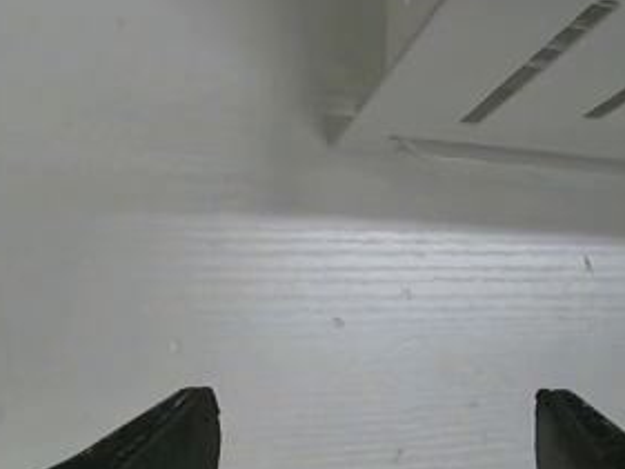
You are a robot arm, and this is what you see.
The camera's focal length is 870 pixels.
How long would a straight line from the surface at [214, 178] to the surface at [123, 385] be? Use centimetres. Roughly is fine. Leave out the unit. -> 7
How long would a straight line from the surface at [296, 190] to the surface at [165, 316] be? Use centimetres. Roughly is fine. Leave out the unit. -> 6
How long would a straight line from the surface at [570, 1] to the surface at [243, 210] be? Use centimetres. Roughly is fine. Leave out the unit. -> 13
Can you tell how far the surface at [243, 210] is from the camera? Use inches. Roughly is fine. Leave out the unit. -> 11
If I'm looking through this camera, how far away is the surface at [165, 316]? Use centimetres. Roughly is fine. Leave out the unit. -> 26
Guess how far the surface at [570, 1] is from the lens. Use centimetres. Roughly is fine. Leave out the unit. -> 18
